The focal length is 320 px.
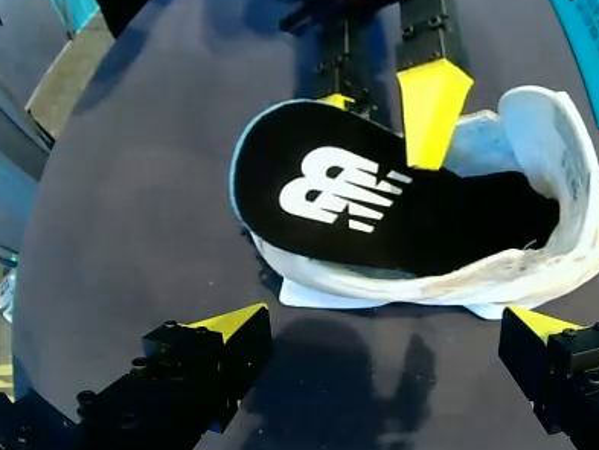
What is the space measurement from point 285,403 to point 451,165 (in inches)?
7.72

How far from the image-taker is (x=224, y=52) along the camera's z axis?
12.13 inches

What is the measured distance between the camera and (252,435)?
20.3 cm

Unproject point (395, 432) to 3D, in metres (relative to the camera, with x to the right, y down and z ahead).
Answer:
(0.058, 0.154, 0.192)

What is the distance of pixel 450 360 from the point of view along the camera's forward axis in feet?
0.666

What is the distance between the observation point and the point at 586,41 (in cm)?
24.5

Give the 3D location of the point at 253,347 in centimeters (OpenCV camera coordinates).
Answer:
(-1.7, 4.0, 10.1)

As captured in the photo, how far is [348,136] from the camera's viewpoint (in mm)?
110

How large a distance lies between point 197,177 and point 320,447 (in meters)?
0.232

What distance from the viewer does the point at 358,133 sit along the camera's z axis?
0.111 m

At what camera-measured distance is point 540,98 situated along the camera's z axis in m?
0.091

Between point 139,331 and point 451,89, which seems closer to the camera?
point 451,89

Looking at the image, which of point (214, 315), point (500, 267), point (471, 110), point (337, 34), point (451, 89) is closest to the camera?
point (451, 89)

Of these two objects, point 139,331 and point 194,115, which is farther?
point 194,115

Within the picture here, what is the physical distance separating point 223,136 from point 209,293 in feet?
0.438

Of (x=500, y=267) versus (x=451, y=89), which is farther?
(x=500, y=267)

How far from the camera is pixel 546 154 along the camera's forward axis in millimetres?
109

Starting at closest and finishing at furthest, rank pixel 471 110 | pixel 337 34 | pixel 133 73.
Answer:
pixel 337 34
pixel 471 110
pixel 133 73

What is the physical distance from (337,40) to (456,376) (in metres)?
0.234

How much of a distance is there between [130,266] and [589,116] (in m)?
0.511

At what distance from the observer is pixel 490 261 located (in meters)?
0.115

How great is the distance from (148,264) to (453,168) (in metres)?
0.240

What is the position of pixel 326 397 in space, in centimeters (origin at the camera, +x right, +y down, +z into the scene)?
(1.2, 12.3, 20.7)
